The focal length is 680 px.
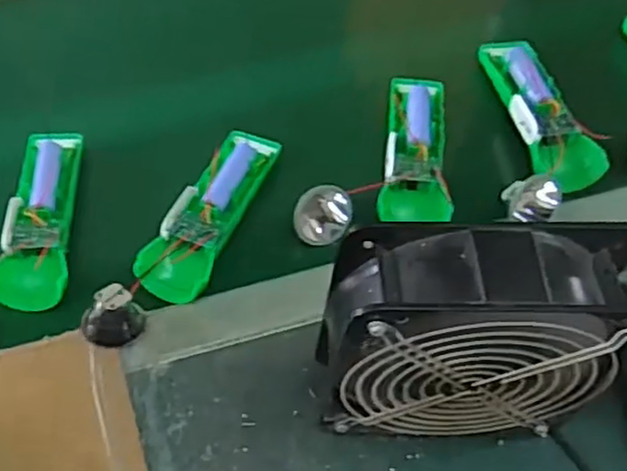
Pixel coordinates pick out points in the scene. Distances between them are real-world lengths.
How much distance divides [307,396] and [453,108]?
0.35m

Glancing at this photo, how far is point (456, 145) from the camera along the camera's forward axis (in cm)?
65.5

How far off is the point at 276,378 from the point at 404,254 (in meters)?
0.14

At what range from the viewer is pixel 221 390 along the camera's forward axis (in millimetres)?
432

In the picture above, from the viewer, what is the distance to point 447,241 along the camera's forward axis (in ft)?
1.11

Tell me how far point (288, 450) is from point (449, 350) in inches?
5.19

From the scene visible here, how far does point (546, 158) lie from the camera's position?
539 millimetres

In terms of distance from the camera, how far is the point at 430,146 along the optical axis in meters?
0.54

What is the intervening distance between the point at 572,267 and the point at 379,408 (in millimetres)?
123

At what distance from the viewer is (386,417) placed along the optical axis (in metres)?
0.39

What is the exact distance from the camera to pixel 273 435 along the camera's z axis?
0.42 m

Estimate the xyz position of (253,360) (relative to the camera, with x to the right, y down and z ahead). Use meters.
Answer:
(-0.041, 0.083, 0.445)

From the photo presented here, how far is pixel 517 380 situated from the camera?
364 mm

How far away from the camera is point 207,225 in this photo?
479mm

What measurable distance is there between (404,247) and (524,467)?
17.1 cm

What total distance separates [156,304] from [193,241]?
51 millimetres

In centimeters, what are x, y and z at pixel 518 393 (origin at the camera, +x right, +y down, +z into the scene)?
(10.7, 8.6, 37.6)

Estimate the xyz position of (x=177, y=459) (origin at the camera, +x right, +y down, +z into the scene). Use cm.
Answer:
(-8.3, 13.7, 39.7)
